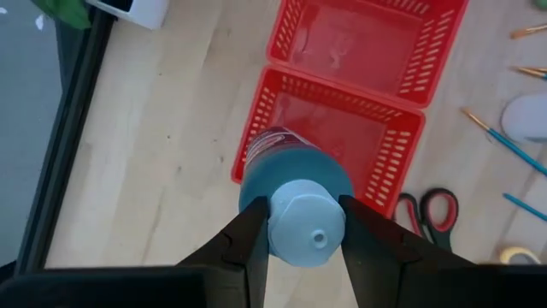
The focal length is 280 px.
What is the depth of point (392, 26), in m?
0.29
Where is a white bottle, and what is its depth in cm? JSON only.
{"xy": [525, 112], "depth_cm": 29.1}
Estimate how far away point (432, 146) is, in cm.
30.4
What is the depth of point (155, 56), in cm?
31.3
